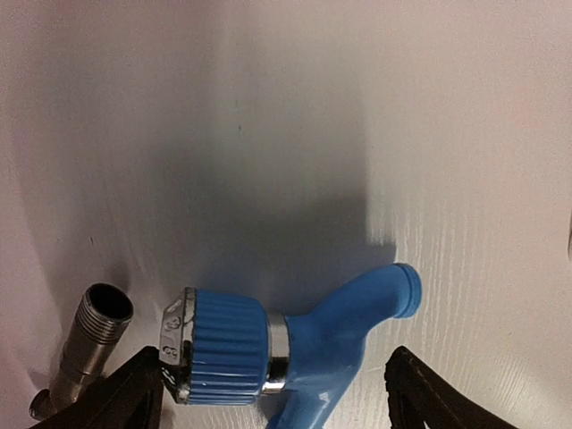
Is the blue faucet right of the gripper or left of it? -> left
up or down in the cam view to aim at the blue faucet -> up
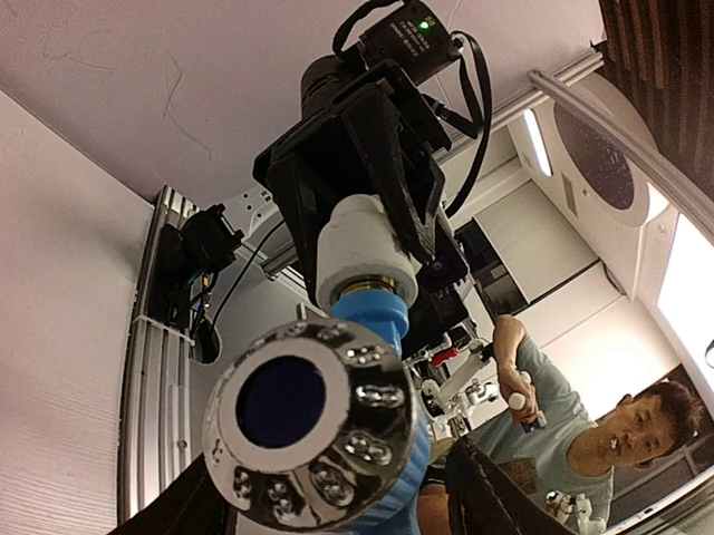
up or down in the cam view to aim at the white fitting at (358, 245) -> up
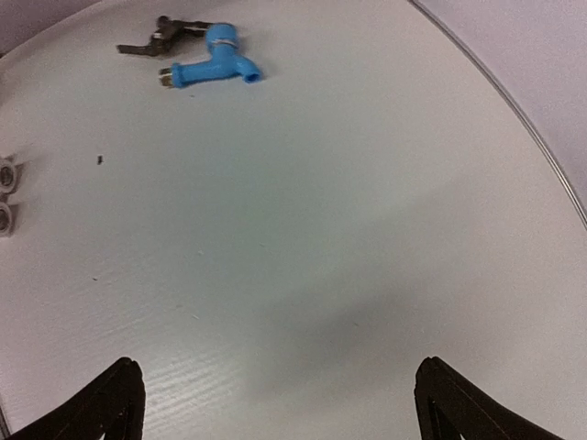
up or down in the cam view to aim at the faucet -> up
